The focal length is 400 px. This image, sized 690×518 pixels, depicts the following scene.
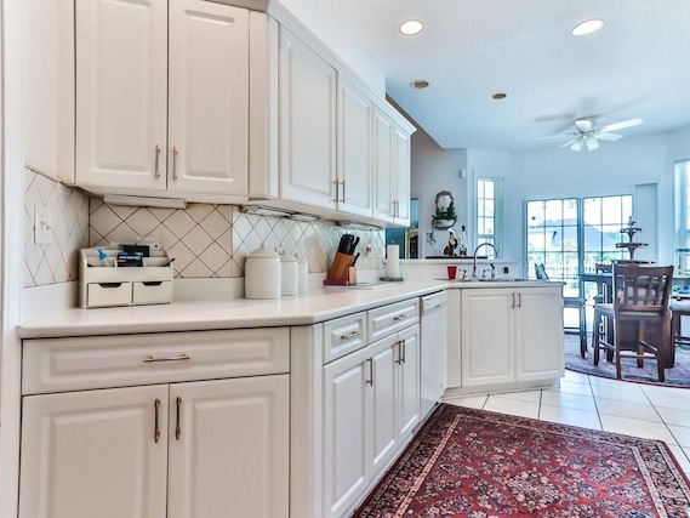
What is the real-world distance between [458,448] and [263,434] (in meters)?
1.40

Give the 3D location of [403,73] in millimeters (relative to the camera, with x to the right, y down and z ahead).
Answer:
(512, -1637, 3496)

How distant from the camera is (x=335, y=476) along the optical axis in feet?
4.79

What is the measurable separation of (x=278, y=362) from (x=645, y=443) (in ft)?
7.51

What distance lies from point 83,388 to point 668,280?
166 inches

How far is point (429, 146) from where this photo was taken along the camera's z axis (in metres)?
6.26

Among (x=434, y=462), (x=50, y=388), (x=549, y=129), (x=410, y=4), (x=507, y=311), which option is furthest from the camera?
(x=549, y=129)

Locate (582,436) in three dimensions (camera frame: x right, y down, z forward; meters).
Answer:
(1.43, 1.06, 2.39)

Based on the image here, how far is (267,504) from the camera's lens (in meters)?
1.29

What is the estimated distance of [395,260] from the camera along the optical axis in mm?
3435

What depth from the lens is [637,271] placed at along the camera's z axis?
347cm

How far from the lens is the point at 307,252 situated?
2570 mm

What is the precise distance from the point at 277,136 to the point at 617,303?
3432mm

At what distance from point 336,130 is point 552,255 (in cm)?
515

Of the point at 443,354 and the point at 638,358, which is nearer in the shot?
the point at 443,354

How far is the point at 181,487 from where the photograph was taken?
1203 millimetres

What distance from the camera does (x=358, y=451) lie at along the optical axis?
1629 millimetres

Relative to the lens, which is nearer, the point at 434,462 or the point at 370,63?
the point at 434,462

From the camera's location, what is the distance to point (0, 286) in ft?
3.46

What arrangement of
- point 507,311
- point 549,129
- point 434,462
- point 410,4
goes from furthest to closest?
point 549,129 → point 507,311 → point 410,4 → point 434,462

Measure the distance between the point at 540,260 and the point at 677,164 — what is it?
2077 millimetres

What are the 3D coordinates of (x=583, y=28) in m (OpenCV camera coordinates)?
(1.66, -1.61, 2.78)

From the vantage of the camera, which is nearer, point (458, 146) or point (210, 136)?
point (210, 136)
